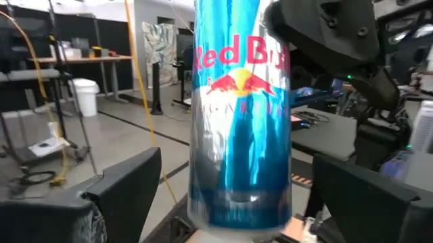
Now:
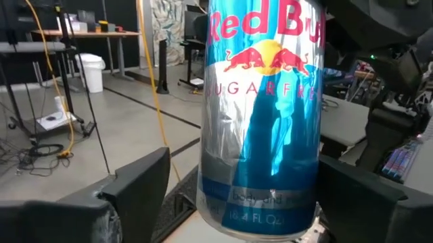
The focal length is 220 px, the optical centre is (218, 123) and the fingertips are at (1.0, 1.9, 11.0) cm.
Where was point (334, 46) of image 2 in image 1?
[306, 69]
